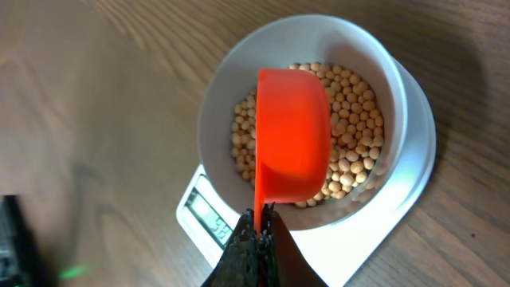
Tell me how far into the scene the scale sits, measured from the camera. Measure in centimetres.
23.8 cm
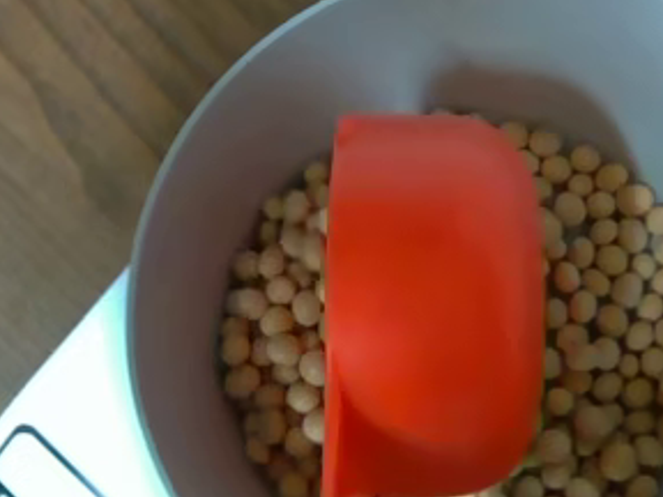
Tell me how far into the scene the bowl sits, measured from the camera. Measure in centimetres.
13.5 cm
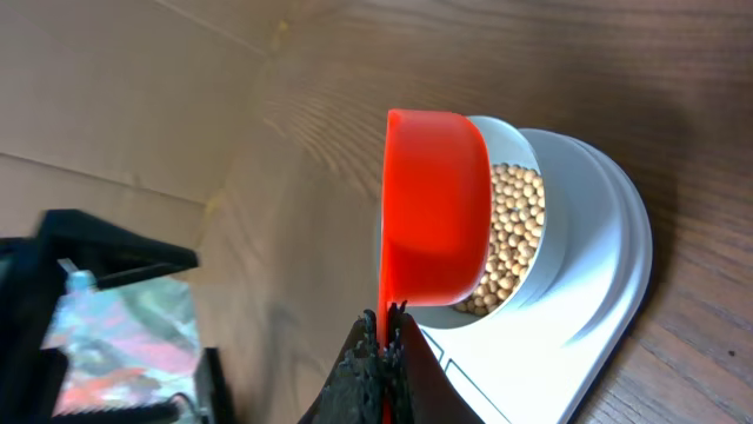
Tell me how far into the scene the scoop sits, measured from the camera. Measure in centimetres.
9.9 cm
